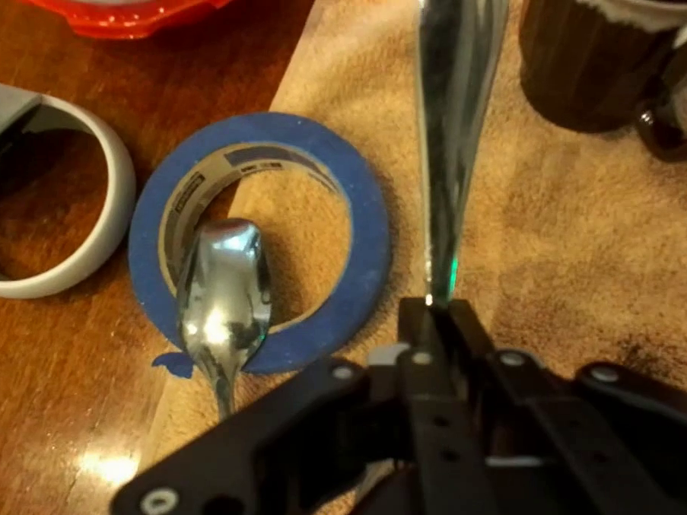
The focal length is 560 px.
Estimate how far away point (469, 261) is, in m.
0.239
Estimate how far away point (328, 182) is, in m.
0.243
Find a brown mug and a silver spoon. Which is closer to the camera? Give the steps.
Brown mug: at (615, 52), depth ≈ 18.3 cm
Silver spoon: at (223, 287), depth ≈ 22.4 cm
Compare the depths: 18.3 < 22.4
Closer: brown mug
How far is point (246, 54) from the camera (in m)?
0.278
